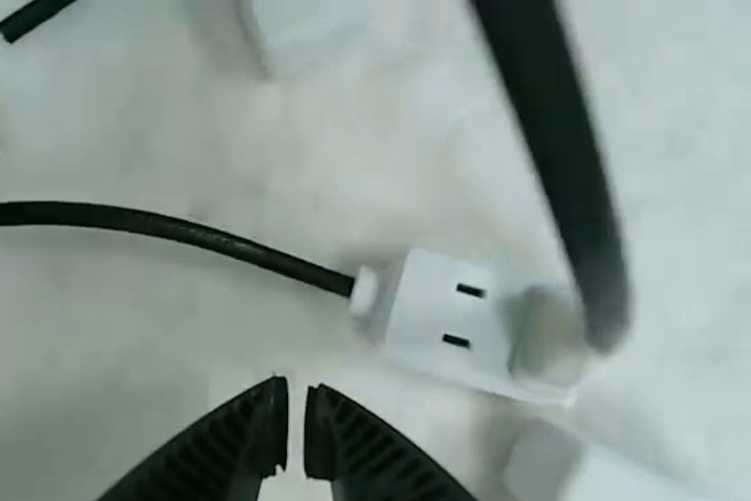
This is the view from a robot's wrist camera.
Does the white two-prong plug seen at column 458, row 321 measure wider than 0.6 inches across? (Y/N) Y
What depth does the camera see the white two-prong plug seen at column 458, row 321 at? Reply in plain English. It's 5.9 inches away.
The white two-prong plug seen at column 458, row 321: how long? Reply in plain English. I make the white two-prong plug seen at column 458, row 321 about 2.3 inches.
